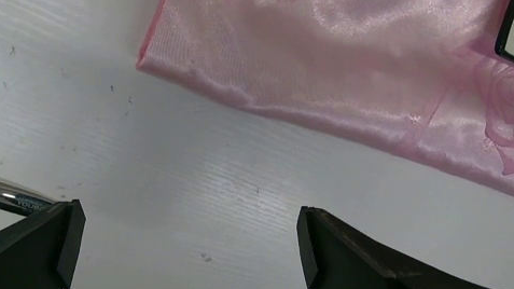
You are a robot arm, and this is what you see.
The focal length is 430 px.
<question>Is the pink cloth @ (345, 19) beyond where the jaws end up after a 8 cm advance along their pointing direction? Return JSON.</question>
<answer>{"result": true}</answer>
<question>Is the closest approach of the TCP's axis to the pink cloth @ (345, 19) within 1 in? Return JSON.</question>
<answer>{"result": false}</answer>
